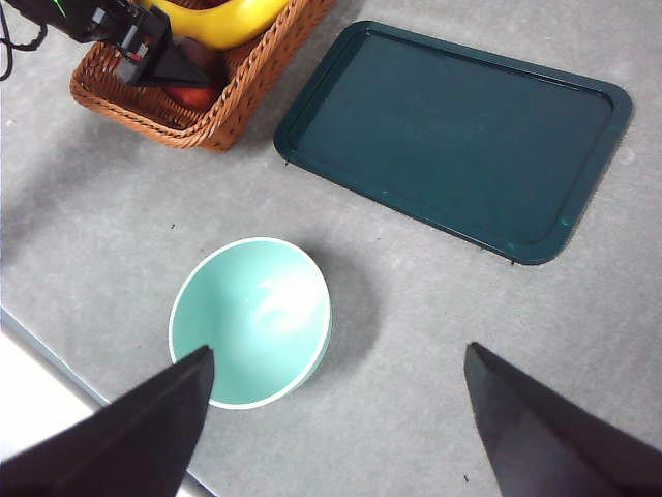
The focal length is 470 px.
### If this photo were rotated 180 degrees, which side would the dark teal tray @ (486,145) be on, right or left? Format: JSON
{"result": "left"}

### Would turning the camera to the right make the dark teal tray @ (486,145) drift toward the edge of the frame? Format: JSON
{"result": "no"}

